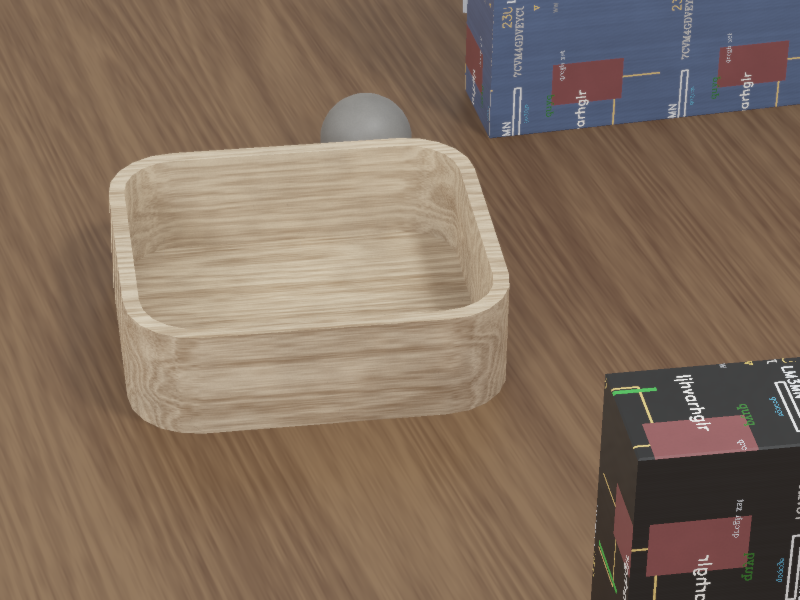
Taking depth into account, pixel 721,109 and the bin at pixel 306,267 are 29 cm apart.
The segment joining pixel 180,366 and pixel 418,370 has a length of 12 cm.
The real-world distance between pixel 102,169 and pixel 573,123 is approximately 27 cm.
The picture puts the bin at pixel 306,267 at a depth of 156 cm.
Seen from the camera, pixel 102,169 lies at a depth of 165 cm.
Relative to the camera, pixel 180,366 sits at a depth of 142 cm.
